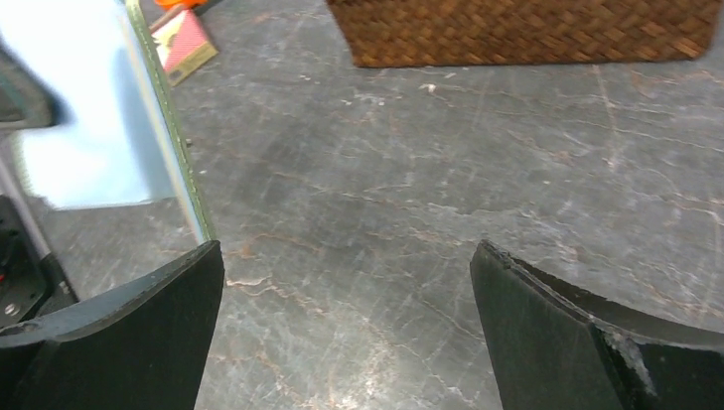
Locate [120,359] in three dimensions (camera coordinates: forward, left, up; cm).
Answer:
(8.1, 4.6, -3.0)

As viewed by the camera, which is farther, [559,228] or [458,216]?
[458,216]

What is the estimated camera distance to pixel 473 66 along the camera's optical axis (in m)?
0.339

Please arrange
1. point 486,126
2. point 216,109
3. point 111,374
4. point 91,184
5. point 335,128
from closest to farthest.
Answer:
1. point 111,374
2. point 91,184
3. point 486,126
4. point 335,128
5. point 216,109

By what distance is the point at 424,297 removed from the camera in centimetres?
27.2

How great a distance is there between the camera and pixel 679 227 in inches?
9.40

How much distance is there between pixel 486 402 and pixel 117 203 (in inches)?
8.48

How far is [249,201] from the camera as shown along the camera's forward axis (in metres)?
0.362

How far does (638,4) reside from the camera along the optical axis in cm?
25.3

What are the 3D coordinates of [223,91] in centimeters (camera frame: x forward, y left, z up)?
(44.3, 14.4, 11.8)

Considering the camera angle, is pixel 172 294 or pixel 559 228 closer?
pixel 172 294

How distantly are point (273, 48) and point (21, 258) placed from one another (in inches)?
13.25

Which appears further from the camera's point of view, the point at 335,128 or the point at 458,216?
the point at 335,128

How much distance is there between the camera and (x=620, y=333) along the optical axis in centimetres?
7.2

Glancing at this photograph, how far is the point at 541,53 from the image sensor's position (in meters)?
0.304

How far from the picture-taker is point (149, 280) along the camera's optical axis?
103 millimetres

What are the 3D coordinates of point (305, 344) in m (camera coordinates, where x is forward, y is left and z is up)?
(0.287, 0.038, -0.094)

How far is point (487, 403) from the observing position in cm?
23.5

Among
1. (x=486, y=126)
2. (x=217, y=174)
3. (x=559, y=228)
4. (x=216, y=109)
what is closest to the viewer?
(x=559, y=228)

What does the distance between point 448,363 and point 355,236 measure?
106 millimetres

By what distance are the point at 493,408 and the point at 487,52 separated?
0.241m

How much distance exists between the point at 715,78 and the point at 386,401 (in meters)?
0.282

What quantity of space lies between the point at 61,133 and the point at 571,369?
214 millimetres
